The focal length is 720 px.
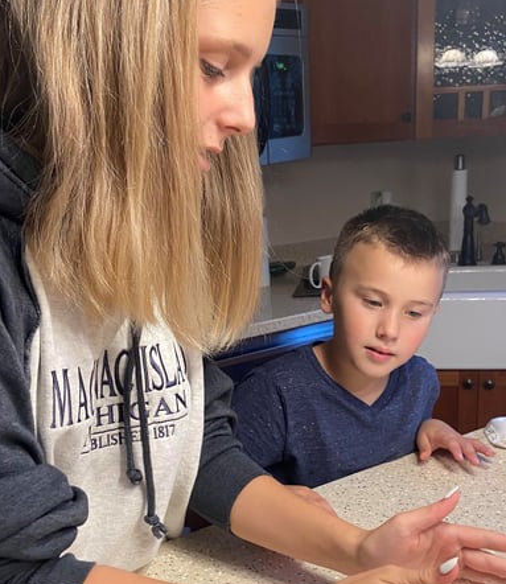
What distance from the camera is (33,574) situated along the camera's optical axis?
0.54 meters

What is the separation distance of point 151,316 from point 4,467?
0.19 metres

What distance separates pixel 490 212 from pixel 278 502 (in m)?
2.36

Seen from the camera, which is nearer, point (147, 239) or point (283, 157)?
point (147, 239)

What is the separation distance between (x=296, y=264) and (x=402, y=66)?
767 millimetres

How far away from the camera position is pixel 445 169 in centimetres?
292

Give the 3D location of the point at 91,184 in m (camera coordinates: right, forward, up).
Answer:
(-0.13, 0.59, 0.09)

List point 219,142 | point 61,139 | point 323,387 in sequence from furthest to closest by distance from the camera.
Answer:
point 323,387 → point 219,142 → point 61,139

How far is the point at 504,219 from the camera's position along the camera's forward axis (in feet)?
9.33

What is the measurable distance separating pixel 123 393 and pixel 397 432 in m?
0.72

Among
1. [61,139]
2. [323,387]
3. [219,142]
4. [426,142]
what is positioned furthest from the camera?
[426,142]

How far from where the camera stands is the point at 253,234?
86 centimetres

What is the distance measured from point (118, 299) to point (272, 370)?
0.74m

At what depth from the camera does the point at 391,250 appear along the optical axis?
4.06 ft

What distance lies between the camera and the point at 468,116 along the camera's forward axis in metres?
2.42

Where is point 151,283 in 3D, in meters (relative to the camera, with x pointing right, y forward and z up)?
(-0.09, 0.63, 0.01)

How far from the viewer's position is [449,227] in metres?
2.73

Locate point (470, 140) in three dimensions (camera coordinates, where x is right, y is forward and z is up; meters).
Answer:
(0.85, 2.85, 0.59)

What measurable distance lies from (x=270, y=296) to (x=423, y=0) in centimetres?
104

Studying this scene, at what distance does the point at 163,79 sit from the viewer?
0.59 meters

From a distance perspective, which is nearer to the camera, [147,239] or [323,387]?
[147,239]

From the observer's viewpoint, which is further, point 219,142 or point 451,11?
point 451,11

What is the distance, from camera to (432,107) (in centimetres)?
241
